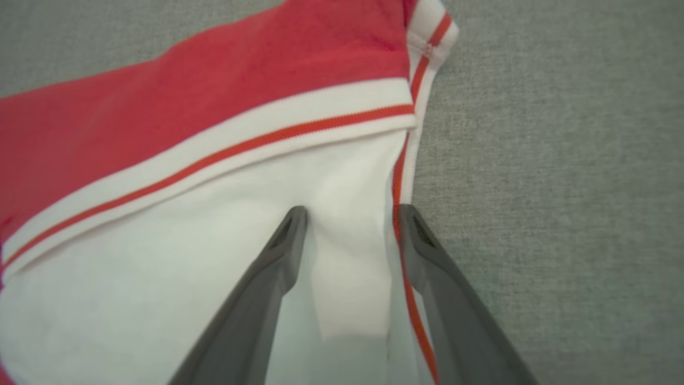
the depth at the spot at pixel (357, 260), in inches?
Roughly 3.7 inches from the viewpoint.

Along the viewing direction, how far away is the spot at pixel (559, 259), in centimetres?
Looks like 8.6 centimetres.

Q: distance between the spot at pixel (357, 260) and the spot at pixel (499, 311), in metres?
It comes to 0.050 metres.

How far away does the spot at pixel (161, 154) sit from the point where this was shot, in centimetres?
Approximately 11.0 centimetres.

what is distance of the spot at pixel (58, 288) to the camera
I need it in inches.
About 4.5 inches.

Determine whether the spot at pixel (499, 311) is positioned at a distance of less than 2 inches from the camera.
No.

